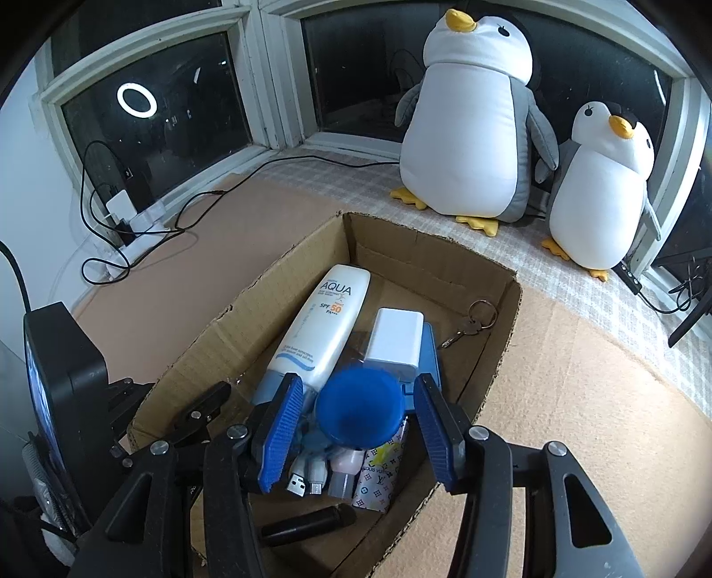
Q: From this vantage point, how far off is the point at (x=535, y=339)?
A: 21.4 centimetres.
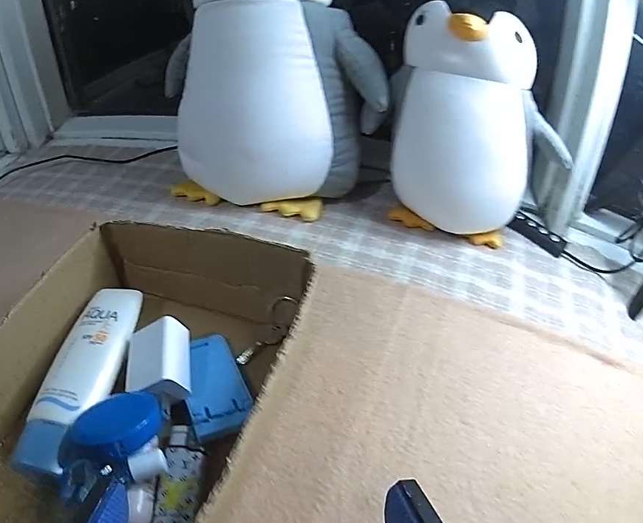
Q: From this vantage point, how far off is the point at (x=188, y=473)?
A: 20.8 centimetres.
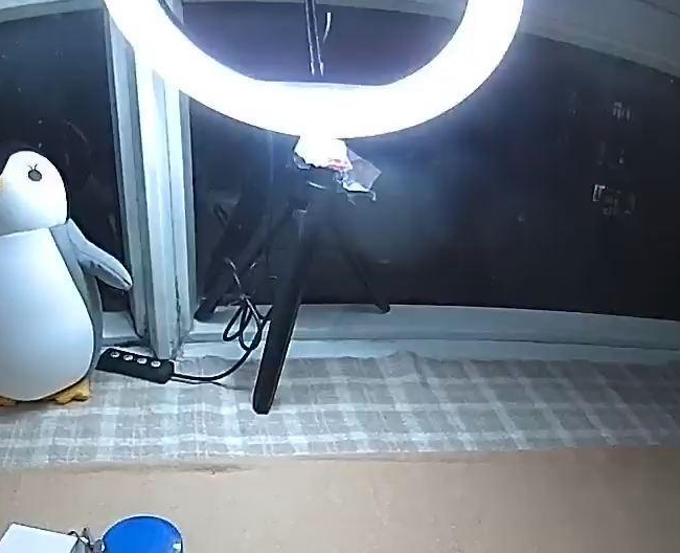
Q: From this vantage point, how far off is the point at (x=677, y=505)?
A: 45.9 centimetres.
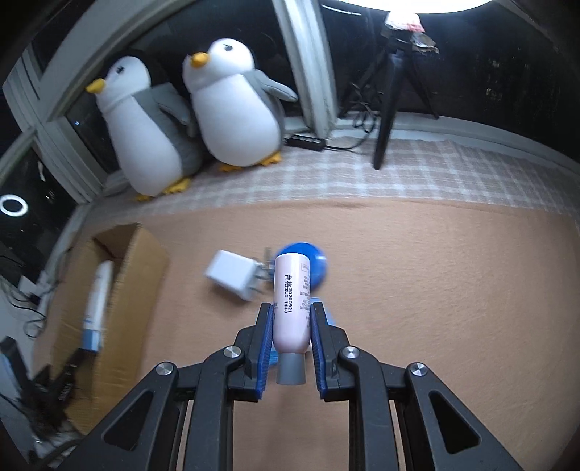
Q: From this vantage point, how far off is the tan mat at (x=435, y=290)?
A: 17.3 centimetres.
